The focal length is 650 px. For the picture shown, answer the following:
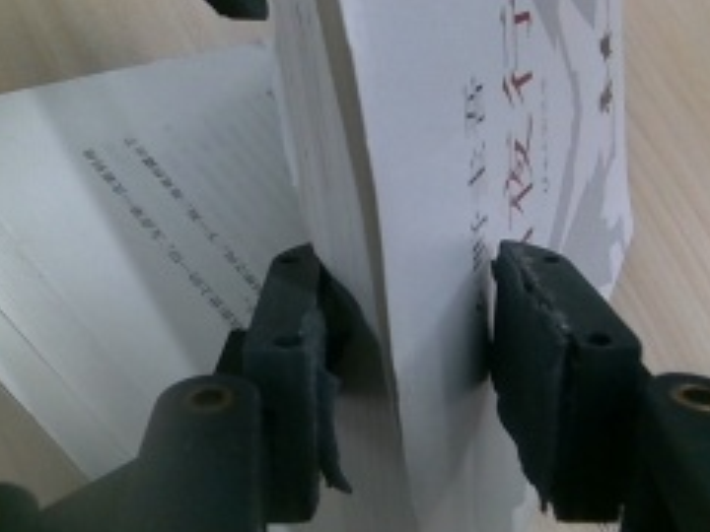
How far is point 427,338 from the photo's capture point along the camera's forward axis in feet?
0.308

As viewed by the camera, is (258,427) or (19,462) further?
(19,462)

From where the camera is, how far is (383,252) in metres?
0.084

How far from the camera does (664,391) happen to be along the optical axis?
7.0cm

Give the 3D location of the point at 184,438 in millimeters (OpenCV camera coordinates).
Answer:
(-16, 16, 61)

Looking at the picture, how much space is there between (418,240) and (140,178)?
0.109 metres

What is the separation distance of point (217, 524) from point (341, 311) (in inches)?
1.83

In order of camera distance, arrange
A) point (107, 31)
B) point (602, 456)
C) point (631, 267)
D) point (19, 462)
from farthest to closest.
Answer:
point (631, 267)
point (107, 31)
point (19, 462)
point (602, 456)

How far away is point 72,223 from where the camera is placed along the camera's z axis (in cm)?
16.0

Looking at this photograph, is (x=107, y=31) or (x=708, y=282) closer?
(x=107, y=31)

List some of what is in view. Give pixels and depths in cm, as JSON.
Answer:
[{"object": "printed page", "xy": [131, 181], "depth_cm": 17.3}]

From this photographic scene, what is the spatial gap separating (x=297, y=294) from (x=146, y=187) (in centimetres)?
10.3

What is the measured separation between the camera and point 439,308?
0.315 feet

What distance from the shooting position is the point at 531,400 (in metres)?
0.087

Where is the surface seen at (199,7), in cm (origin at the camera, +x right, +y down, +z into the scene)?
(-6.9, -11.5, 28.3)

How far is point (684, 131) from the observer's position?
0.318m

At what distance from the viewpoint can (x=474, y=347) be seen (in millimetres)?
113

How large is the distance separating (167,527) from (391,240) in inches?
1.83
